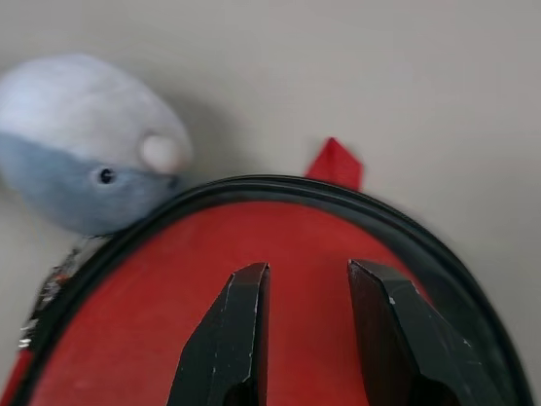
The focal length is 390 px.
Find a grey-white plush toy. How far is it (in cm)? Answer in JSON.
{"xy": [85, 141], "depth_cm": 14.0}
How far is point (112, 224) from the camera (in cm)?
15.9
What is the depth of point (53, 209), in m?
0.150
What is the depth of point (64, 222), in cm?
15.5
